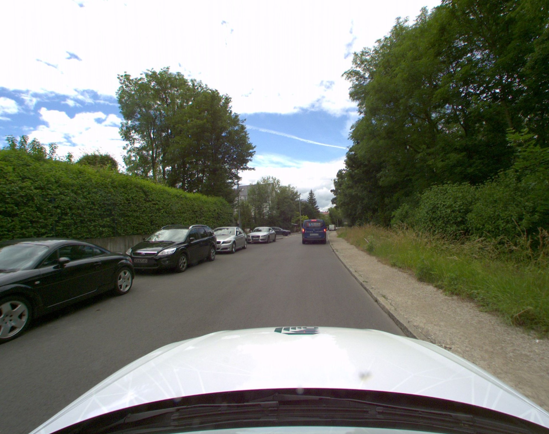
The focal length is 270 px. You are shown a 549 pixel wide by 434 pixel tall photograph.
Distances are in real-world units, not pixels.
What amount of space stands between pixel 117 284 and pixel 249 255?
7.86 meters

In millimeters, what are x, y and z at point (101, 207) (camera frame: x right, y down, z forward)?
(-6362, -329, 10483)

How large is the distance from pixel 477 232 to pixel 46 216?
12.2 metres

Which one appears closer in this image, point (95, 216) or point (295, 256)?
point (95, 216)

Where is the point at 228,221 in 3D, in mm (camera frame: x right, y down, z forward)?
(-3971, 451, 23896)

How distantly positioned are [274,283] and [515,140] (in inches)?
251

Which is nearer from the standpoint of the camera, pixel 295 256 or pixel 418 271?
pixel 418 271

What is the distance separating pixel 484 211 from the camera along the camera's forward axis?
21.6 feet

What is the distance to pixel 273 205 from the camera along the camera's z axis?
50290mm

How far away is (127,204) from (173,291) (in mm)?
6954

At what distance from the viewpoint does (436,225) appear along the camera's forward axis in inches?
348

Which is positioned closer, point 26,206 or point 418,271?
point 418,271

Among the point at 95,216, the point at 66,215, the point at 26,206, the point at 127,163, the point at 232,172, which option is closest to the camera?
the point at 26,206

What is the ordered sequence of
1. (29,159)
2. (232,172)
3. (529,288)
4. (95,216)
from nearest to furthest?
(529,288) → (29,159) → (95,216) → (232,172)

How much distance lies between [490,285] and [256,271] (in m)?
6.34

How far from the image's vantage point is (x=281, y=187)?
52.9 metres

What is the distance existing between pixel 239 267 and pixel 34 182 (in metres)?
6.41

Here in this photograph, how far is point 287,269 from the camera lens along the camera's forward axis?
893 cm

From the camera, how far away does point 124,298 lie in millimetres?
5967

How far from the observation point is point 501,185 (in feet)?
21.7

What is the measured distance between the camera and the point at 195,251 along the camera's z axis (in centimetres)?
984

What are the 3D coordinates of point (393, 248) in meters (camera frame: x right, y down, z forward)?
(4.15, 1.08, 9.06)

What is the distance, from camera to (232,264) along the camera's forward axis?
411 inches
